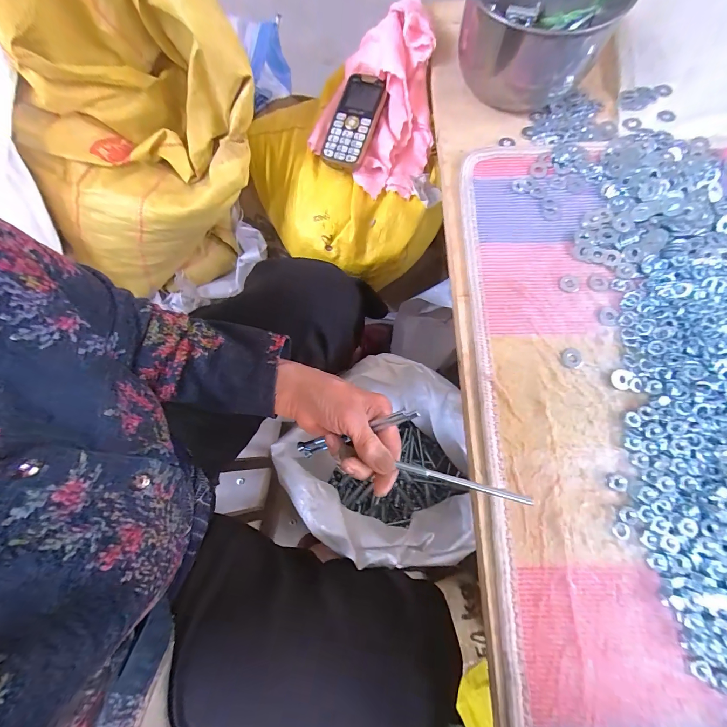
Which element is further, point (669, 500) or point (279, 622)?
point (279, 622)

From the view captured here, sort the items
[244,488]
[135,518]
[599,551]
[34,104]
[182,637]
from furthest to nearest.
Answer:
[244,488]
[34,104]
[182,637]
[599,551]
[135,518]

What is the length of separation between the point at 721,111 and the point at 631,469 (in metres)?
0.458

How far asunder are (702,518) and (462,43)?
1.812ft

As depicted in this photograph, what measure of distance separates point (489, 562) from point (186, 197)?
1.713 feet

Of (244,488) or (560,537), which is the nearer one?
(560,537)

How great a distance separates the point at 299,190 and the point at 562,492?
1.546 feet

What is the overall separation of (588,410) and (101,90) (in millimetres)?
614

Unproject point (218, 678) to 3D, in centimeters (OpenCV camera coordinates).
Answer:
(-13.3, 28.9, 30.7)

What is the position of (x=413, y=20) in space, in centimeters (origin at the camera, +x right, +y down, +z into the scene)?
(6.0, -40.8, 39.7)

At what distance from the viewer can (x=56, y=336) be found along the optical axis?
0.709 feet

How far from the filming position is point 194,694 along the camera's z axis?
0.297 m

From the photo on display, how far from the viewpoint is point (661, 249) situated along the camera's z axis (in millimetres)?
335

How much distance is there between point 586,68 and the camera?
1.295ft

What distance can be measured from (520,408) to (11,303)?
0.376 metres

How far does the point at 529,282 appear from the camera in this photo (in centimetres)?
34.0

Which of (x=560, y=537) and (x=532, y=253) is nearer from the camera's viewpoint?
(x=560, y=537)

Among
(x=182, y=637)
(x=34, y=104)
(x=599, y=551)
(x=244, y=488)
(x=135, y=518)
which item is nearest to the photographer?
(x=135, y=518)

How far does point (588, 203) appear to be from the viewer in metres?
0.366

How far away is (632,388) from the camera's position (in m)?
0.310

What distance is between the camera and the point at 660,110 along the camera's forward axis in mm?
408

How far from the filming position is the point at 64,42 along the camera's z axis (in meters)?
0.365

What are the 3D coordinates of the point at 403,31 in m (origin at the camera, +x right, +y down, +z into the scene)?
(0.048, -0.398, 0.401)
